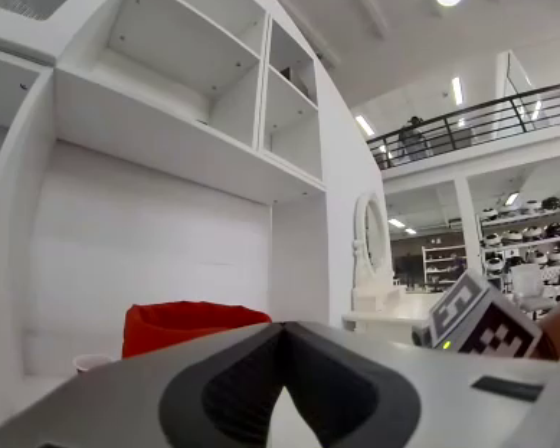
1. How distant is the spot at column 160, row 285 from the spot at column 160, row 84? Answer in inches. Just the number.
22.1
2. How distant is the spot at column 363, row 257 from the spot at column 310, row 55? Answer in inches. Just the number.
44.9
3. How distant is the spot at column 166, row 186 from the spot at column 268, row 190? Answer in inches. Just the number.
11.3
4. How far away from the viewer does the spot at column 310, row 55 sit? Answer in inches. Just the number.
29.4
